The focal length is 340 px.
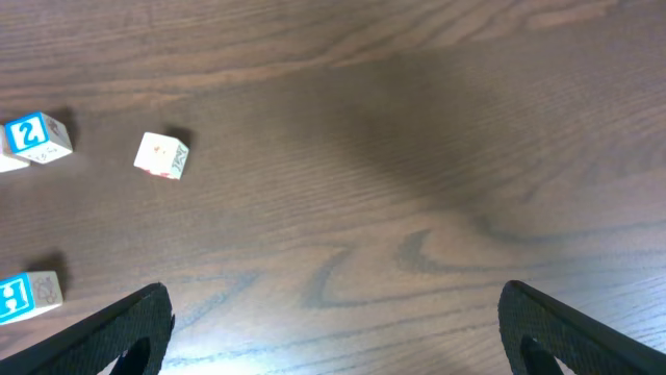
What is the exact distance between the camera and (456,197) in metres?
0.33

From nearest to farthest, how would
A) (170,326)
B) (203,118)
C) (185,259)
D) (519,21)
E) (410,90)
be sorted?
(170,326)
(185,259)
(203,118)
(410,90)
(519,21)

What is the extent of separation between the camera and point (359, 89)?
0.34 m

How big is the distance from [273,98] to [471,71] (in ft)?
0.69

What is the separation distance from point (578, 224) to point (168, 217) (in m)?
0.39

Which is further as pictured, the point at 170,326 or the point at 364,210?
the point at 364,210

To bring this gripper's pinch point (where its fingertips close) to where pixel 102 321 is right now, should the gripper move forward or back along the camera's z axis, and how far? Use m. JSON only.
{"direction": "back", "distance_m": 0.023}

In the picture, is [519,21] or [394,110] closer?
[394,110]

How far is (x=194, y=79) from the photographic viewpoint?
0.33 meters

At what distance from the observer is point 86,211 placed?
298mm

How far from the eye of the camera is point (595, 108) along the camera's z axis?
1.168ft

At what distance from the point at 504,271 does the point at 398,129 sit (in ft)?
0.55

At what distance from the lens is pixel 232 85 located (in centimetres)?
33.3

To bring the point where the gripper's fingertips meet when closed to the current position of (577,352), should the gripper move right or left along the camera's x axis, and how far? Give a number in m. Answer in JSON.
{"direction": "right", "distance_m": 0.047}

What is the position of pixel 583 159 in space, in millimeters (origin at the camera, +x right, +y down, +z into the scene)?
(260, -27, 343)

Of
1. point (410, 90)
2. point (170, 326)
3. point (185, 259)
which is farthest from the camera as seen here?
point (410, 90)

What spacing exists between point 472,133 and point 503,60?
0.308 ft

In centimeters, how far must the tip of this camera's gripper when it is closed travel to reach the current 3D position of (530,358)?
5.1

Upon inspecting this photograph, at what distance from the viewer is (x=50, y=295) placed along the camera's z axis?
0.27 metres

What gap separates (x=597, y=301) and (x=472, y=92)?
0.23 m

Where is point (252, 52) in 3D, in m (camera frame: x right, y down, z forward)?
(-0.079, -0.135, 0.341)

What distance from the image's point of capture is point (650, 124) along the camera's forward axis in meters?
0.36

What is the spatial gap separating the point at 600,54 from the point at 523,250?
0.24m

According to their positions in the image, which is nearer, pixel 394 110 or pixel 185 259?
pixel 185 259

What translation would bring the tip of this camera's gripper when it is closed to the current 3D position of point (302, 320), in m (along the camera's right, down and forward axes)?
(-0.024, 0.082, 0.199)

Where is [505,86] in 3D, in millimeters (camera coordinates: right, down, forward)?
(185, -104, 354)

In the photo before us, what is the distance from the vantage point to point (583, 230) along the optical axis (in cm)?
32.8
